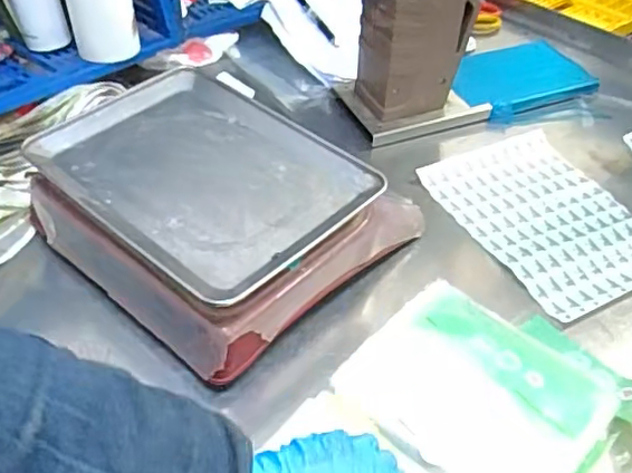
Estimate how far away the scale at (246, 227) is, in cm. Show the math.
Opposite edges: (34, 135), (272, 342)
Real size ≈ 34.7 cm
Size in the image = sqrt((272 - 34)^2 + (342 - 135)^2) = 315 px
Focal length ≈ 660 px
Distance = focal length * real size / size in the image = 660 * 34.7 / 315 = 72.7 cm
